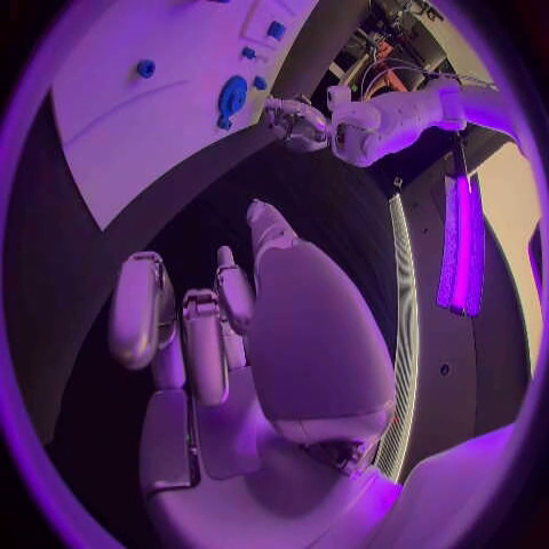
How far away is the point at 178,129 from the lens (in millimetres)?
155

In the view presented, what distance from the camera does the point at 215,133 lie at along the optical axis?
0.230 meters

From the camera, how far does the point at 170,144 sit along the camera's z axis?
160 millimetres

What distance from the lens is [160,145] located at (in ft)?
0.477

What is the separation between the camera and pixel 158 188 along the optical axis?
194 millimetres

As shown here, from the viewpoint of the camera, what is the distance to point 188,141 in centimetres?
18.6

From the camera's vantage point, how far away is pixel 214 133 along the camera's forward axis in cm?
22.7

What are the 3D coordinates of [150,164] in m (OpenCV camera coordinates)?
(-0.159, -0.117, 0.148)

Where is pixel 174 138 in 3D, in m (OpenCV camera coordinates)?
(-0.134, -0.151, 0.159)

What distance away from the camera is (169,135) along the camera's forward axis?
148mm

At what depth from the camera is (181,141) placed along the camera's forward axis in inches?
6.83

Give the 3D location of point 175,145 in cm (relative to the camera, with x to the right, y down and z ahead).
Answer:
(-13.7, -14.9, 17.0)
